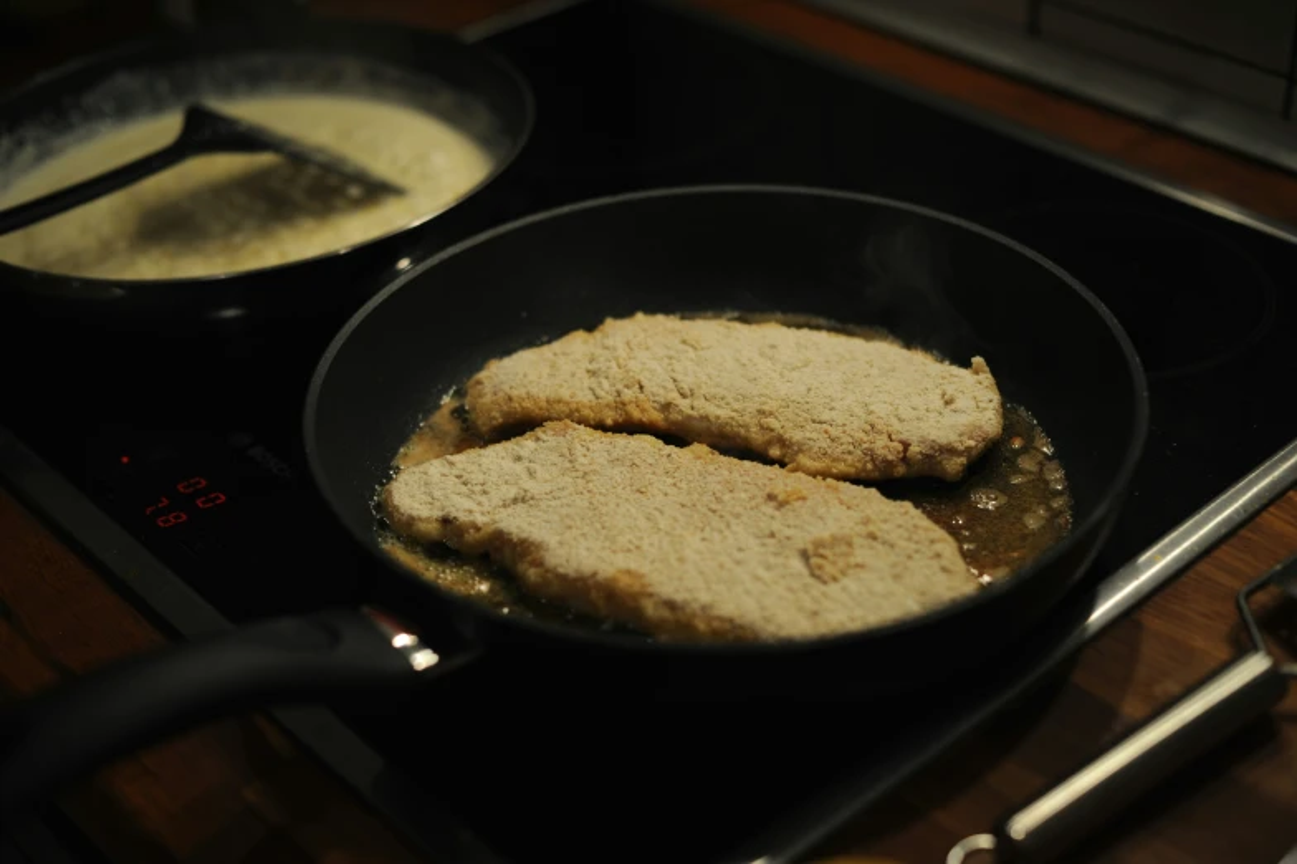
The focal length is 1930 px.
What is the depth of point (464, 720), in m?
0.623
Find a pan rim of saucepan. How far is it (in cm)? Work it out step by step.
Position in the image: (733, 648)
Edges: (303, 436), (1143, 442)
Apparent size = √((1143 - 303)² + (442 - 436)²) = 840 px
Real size ≈ 25.3 cm
Depth = focal length × real size / apparent size = 1930 × 25.3 / 840 = 58.1 cm
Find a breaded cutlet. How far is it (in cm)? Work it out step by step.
Position in the image: (680, 535)
Edges: (387, 485), (973, 585)
Apparent size = √((973 - 387)² + (585 - 485)²) = 594 px
Real size ≈ 19.9 cm
Depth = focal length × real size / apparent size = 1930 × 19.9 / 594 = 64.7 cm
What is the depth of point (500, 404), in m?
0.731
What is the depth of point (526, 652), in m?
0.575
